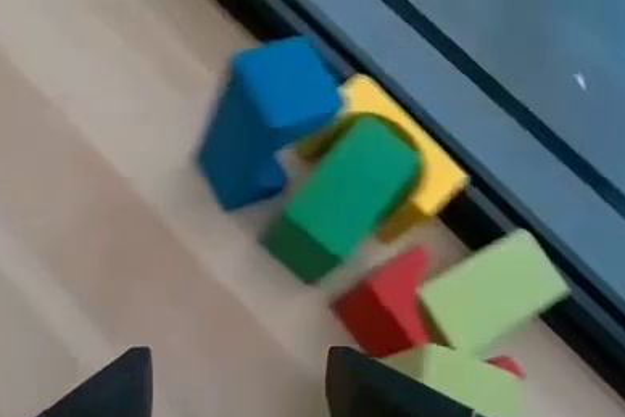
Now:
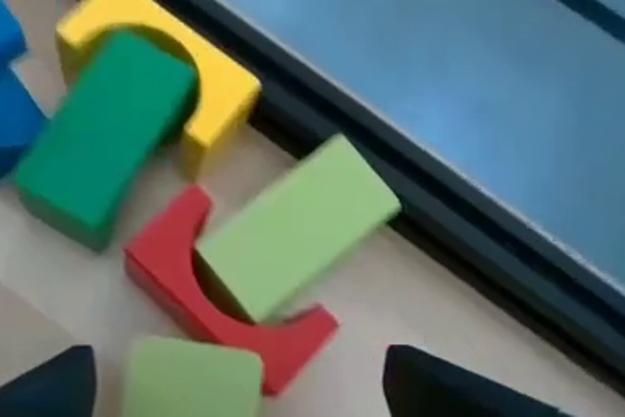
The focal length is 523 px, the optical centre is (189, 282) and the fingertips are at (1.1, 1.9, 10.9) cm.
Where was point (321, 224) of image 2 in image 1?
[511, 293]
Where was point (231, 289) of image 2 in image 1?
[443, 328]
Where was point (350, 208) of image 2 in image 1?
[530, 285]
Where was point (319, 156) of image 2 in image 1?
[510, 240]
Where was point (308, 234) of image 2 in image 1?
[502, 298]
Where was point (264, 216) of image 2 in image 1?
[469, 278]
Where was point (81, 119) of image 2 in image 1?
[336, 177]
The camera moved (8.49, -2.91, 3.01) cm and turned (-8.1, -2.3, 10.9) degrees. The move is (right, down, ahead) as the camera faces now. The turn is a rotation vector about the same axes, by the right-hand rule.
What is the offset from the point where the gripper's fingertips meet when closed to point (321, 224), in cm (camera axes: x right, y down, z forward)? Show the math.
In image 1: (511, 293)
Lens distortion: small
With the camera's turn undone = (511, 293) rotated by (8.1, 2.3, -10.9) degrees = (535, 152)
Shift in x = 535 - 321 = 214 px
Pixels from centre = 535 - 189 = 346 px
Depth = (focal length * move right - pixels from centre * move ahead) / shift = (523 * 8.49 - 346 * 3.01) / 214 = (4440.27 - 1041.46) / 214 = 3398.81 / 214 = 15.9 cm
Right of the camera = (x - centre x) * depth / focal length = (321 - 189) * 15.9 / 523 = 4.0 cm
Down from the camera = (y - centre y) * depth / focal length = (224 - 282) * 15.9 / 523 = -1.8 cm
From the fingertips = (right, down, depth) - fingertips = (4.0, -1.8, 15.9) - (1.1, 1.9, 10.9) = (2.9, -3.7, 5.0) cm
Between the fingers? no
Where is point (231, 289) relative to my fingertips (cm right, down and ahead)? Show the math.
In image 1: (443, 328)
Lens distortion: small
With the camera's turn undone = (443, 328) rotated by (8.1, 2.3, -10.9) degrees = (468, 202)
Shift in x = 468 - 231 = 237 px
Pixels from centre = 468 - 189 = 279 px
Depth = (focal length * move right - pixels from centre * move ahead) / shift = (523 * 8.49 - 279 * 3.01) / 237 = (4440.27 - 839.79) / 237 = 3600.48 / 237 = 15.2 cm
Right of the camera = (x - centre x) * depth / focal length = (231 - 189) * 15.2 / 523 = 1.2 cm
Down from the camera = (y - centre y) * depth / focal length = (289 - 282) * 15.2 / 523 = 0.2 cm
From the fingertips = (right, down, depth) - fingertips = (1.2, 0.2, 15.2) - (1.1, 1.9, 10.9) = (0.1, -1.7, 4.3) cm
Between the fingers? no
